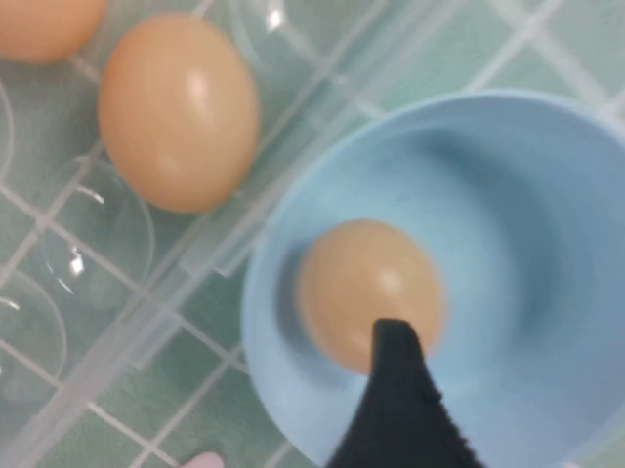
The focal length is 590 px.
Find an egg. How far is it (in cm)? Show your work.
Position in the image: (365, 273)
Endpoints: (301, 317), (435, 271)
Apparent size = sqrt((435 - 301)^2 + (317 - 271)^2) = 142 px
Physical size ≈ 4.4 cm
Depth = focal length * physical size / apparent size = 590 * 4.4 / 142 = 18.3 cm
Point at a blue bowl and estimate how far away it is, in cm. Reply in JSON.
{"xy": [502, 180], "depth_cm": 20.0}
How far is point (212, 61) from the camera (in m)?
0.165
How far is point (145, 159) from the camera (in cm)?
16.5
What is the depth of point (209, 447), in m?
0.243
